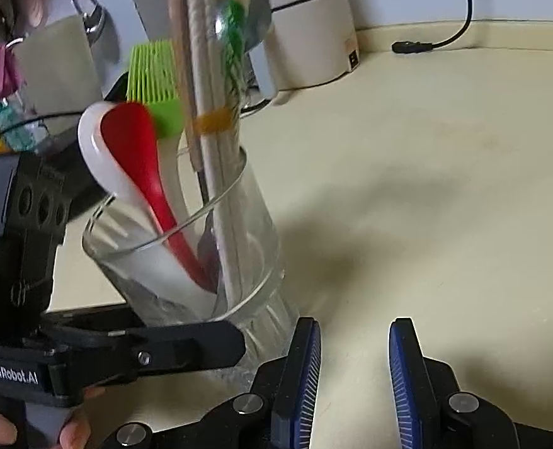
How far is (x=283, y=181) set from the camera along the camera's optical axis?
1.199ft

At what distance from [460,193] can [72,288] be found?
36.9cm

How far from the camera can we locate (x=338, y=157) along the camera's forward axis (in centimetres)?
36.5

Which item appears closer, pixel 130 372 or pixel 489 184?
pixel 130 372

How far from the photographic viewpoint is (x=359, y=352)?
19.1cm

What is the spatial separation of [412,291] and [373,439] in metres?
0.091

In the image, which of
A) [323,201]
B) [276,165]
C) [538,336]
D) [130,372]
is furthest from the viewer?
[276,165]

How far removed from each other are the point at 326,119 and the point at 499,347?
345 millimetres

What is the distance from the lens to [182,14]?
6.35 inches

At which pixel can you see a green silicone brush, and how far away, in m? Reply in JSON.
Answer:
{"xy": [155, 80], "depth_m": 0.174}

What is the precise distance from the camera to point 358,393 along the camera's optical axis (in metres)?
0.172

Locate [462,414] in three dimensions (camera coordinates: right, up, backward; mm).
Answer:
(38, -41, -68)

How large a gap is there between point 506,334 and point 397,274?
0.077 metres

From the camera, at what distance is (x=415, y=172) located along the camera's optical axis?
0.987 feet

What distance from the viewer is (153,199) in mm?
180

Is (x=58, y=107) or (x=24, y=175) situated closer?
(x=24, y=175)

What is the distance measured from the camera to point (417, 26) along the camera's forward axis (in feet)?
1.725

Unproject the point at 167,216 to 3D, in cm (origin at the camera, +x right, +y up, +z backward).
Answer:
(-5.3, 0.4, -18.2)
